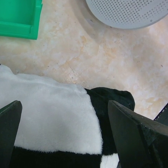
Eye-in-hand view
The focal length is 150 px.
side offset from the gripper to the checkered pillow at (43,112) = 1.0 in left
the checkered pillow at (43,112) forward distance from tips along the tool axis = 0.3 in
